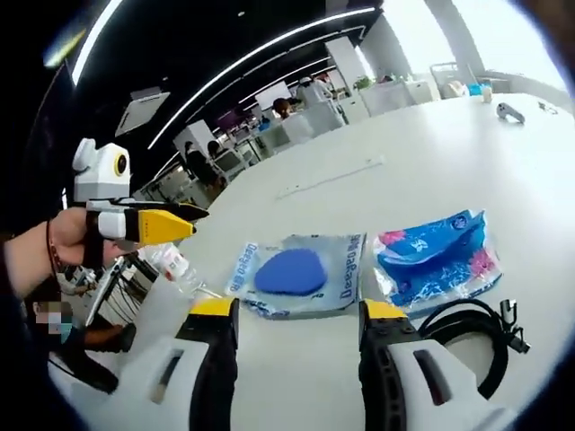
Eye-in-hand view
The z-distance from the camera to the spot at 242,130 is 134.1 inches.
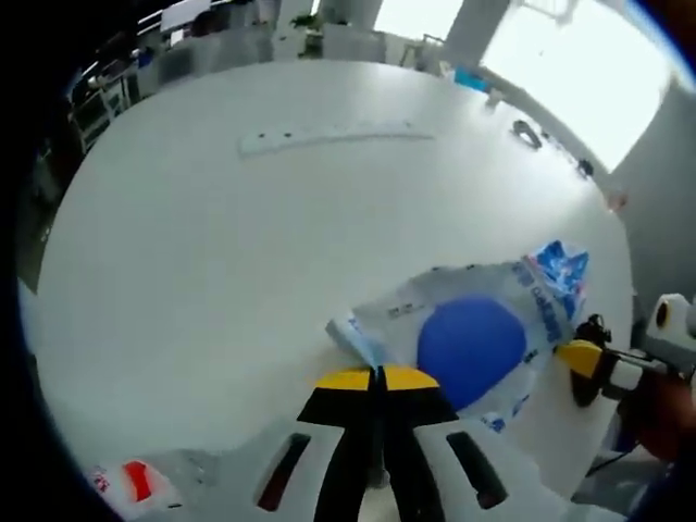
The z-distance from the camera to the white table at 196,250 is 5.8 inches.
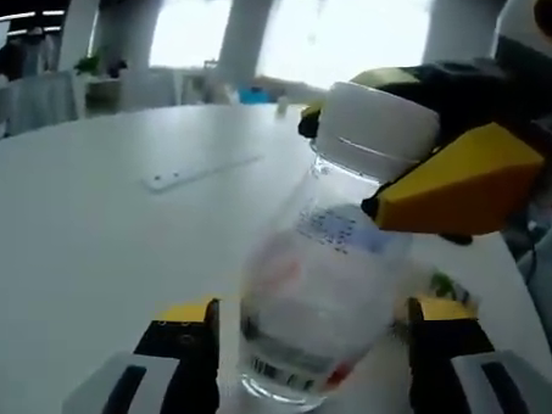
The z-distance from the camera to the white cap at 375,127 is 2.3 inches.
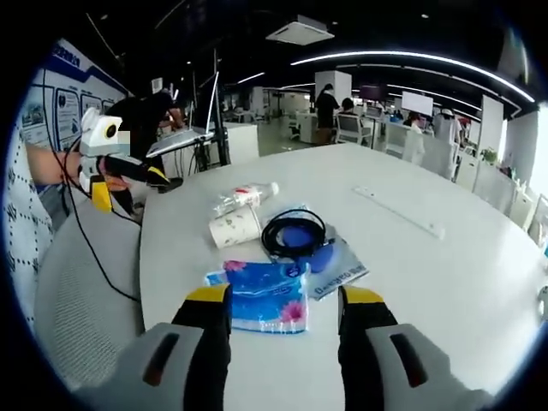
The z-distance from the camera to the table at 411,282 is 9.0 inches.
